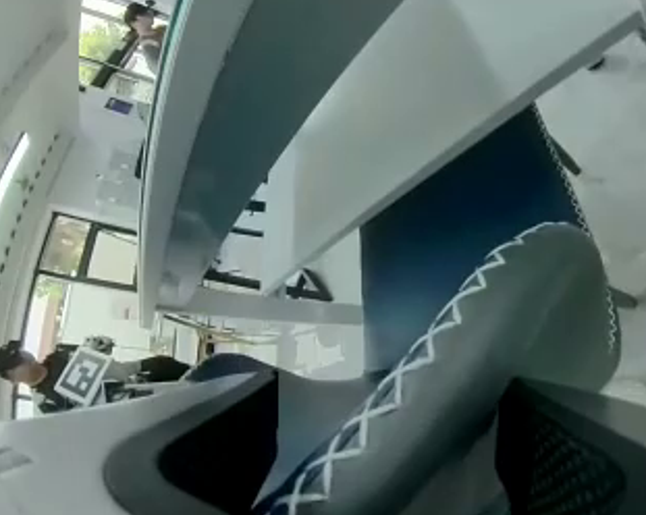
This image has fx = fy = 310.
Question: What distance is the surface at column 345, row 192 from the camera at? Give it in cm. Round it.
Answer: Maybe 38 cm.

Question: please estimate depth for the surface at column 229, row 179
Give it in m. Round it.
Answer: Maybe 0.20 m.

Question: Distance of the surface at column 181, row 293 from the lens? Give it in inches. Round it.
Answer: It's about 18 in away.

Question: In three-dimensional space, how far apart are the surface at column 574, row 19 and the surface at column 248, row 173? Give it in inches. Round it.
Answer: roughly 10 in

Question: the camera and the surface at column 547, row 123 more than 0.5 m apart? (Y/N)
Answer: Y

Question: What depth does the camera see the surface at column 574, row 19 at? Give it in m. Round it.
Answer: Somewhere near 0.14 m.

